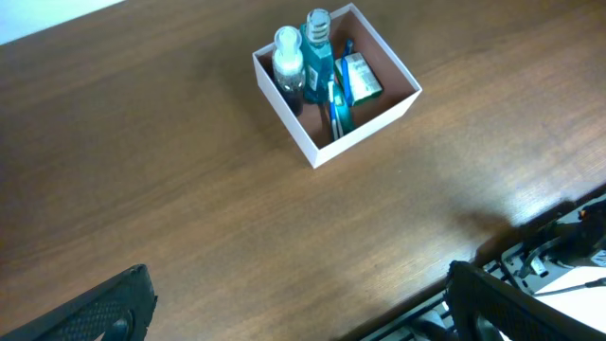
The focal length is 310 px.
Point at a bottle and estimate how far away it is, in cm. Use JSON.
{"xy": [316, 47], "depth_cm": 42.9}
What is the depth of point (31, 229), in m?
0.484
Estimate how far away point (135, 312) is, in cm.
8.5
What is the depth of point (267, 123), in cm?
54.5
